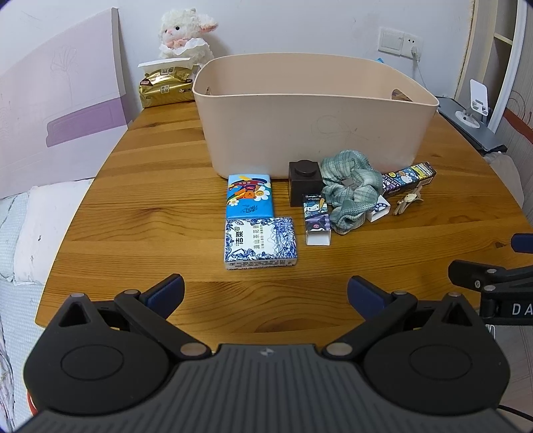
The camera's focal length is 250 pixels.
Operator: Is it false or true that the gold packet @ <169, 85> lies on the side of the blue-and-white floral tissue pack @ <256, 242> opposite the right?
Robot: true
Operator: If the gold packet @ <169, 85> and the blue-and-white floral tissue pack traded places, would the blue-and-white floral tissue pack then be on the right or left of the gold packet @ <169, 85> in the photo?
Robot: left
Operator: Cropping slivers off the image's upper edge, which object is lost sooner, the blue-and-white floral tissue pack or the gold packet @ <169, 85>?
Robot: the gold packet
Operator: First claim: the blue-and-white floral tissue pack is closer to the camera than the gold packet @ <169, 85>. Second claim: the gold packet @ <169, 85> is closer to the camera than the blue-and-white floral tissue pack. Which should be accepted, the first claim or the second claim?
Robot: the first claim
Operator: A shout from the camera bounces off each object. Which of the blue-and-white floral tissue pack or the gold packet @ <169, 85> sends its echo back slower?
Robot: the gold packet
